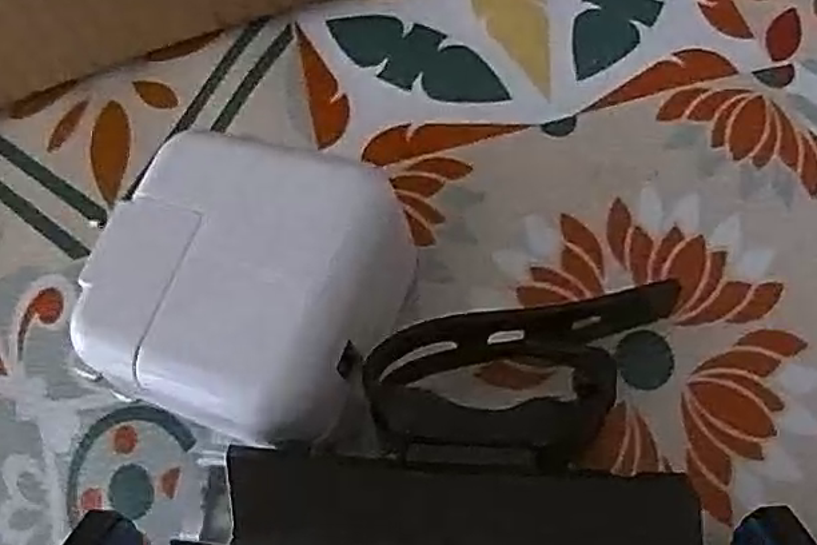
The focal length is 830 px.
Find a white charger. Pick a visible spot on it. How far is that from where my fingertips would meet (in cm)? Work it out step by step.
Where the fingertips would meet: pixel (443, 524), depth ≈ 12.9 cm
White charger: pixel (250, 261), depth ≈ 11.7 cm
Forward = object depth - fingertip depth = 11.7 - 12.9 = -1.2 cm
Right of the fingertips ≈ -2.8 cm
Down from the fingertips ≈ -4.2 cm
Total distance = √(forward² + right² + down²) = √((-1.2)² + (-2.8)² + (-4.2)²) = 5.2 cm
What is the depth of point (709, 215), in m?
0.140
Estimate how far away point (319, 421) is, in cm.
11.4
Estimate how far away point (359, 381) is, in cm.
11.9
